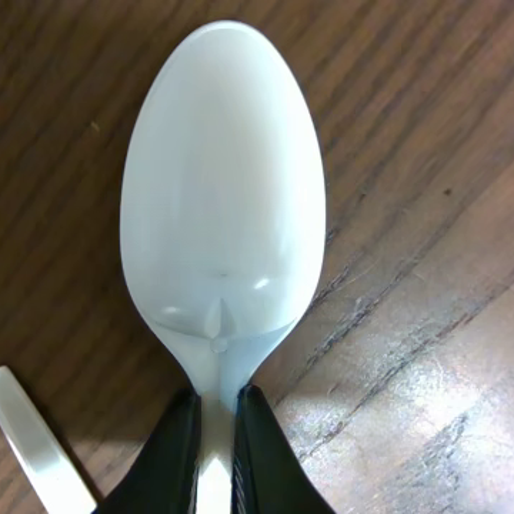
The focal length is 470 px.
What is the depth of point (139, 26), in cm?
8.0
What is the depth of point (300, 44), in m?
0.080
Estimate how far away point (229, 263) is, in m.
0.085
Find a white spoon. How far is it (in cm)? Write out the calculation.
Pixel: (223, 204)
Edges: (123, 267), (319, 267)
Apparent size = 319 - 123 = 196 px
Real size ≈ 3.7 cm
Distance = focal length · real size / apparent size = 470 · 3.7 / 196 = 8.9 cm
